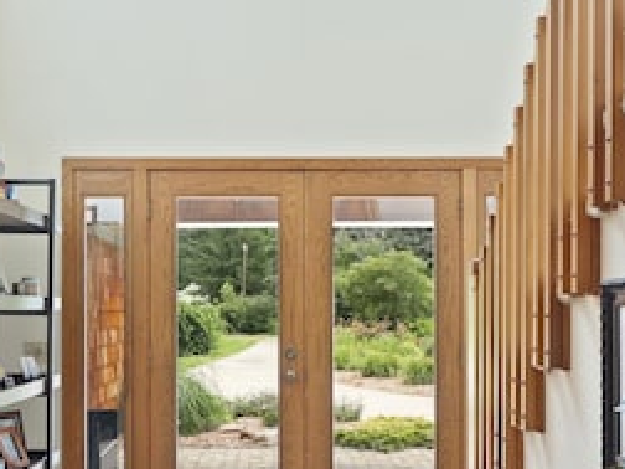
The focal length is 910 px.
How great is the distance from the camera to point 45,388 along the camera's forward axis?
3.96 metres

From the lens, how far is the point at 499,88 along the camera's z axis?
465cm

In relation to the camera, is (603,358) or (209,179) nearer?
(603,358)

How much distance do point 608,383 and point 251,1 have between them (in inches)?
118

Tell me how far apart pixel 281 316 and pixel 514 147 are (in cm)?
191

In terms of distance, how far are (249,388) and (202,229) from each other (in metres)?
0.83

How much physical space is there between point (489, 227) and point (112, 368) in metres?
2.15

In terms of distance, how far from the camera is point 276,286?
4540mm

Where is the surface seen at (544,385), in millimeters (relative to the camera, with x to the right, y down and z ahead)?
(688, 455, 2739)

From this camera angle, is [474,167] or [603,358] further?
[474,167]

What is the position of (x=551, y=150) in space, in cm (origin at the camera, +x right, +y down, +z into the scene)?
(67, -23, 263)

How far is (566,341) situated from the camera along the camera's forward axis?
8.49 ft

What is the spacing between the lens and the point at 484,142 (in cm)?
462

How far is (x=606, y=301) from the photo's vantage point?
88.5 inches

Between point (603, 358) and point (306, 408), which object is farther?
point (306, 408)

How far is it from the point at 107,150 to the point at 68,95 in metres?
0.34

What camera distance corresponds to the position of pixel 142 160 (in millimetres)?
4533

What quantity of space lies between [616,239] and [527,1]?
2.71m

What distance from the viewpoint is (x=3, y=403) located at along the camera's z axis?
3.26m

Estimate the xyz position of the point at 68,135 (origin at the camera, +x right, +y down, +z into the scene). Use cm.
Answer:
(-122, -49, 453)

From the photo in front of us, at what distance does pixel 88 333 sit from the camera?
4.48 m
